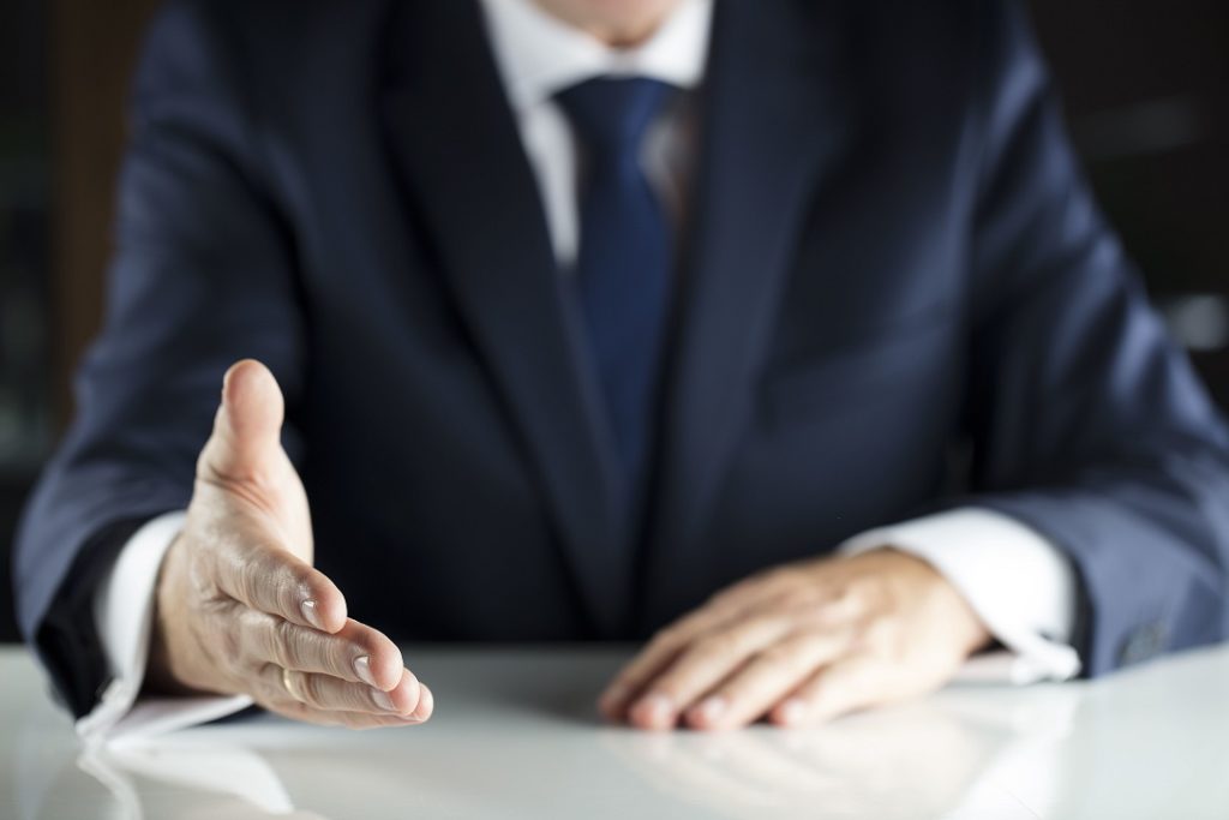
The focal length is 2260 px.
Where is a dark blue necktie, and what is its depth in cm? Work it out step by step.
Position in the image: (623, 258)
Opposite edges: (609, 78), (634, 495)
Apparent size = √((634 - 609)² + (495 - 78)²) = 418 px
Actual size ≈ 23.0 cm
Depth = focal length × actual size / apparent size = 2260 × 23.0 / 418 = 124.4 cm
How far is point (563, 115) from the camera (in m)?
1.265
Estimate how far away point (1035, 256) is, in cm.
128.9
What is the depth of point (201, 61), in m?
1.247
